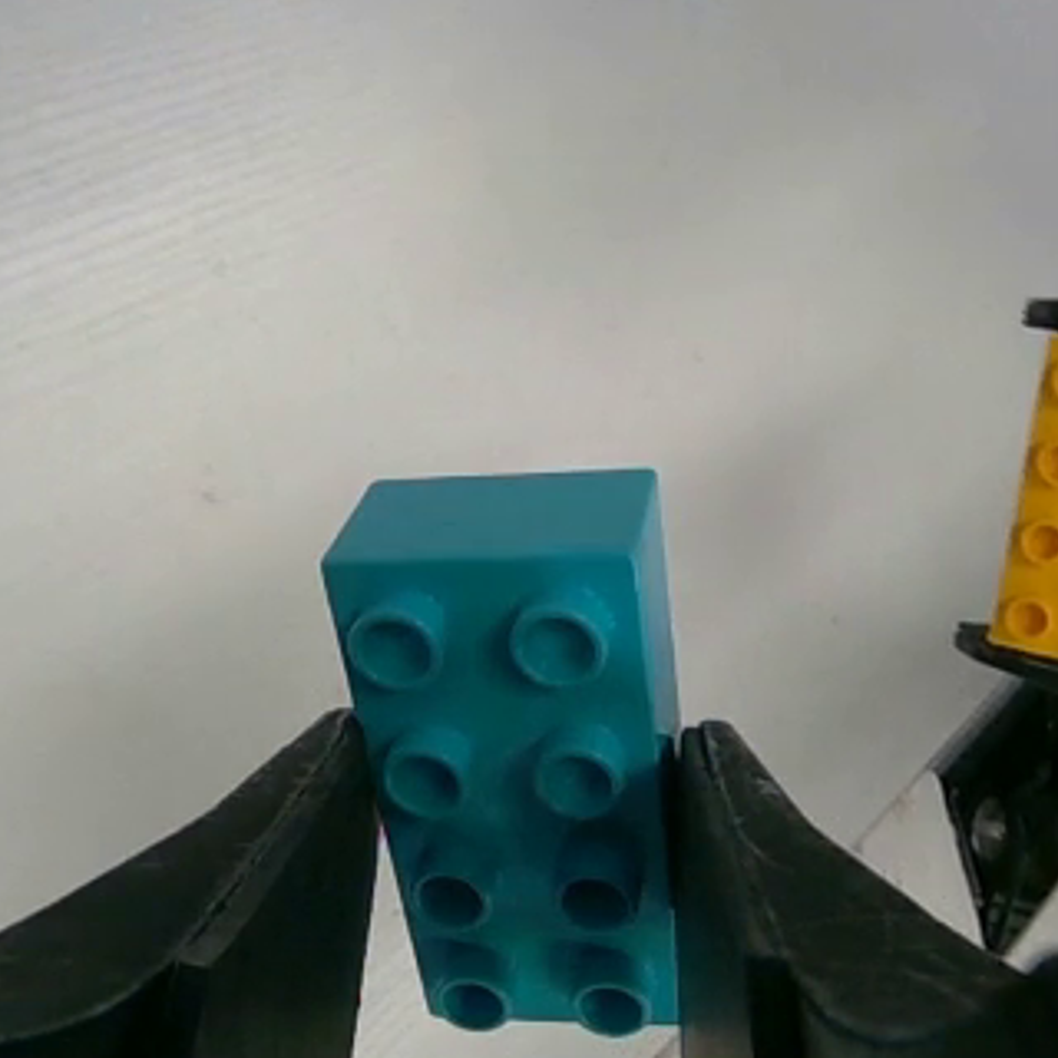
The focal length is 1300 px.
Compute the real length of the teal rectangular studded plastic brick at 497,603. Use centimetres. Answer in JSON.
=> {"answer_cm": 6.3}
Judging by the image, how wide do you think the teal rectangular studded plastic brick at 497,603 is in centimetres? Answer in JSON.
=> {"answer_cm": 3.0}
